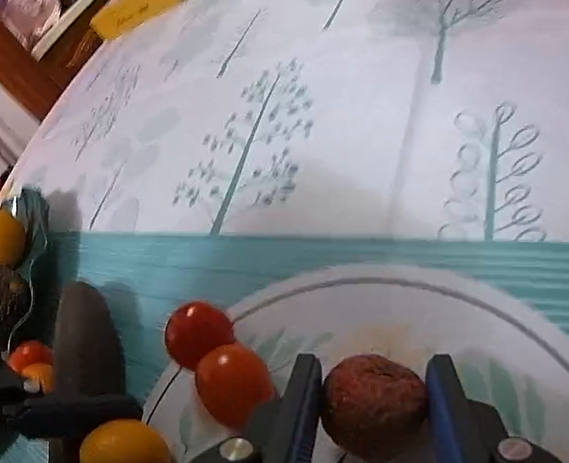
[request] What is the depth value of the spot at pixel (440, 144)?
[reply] 17.0 centimetres
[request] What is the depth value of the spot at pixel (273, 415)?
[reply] 9.4 centimetres
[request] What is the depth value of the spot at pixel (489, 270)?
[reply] 13.1 centimetres
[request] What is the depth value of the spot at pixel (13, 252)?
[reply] 30.7 centimetres
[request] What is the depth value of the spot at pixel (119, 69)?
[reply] 45.6 centimetres
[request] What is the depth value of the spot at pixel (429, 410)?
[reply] 10.4 centimetres
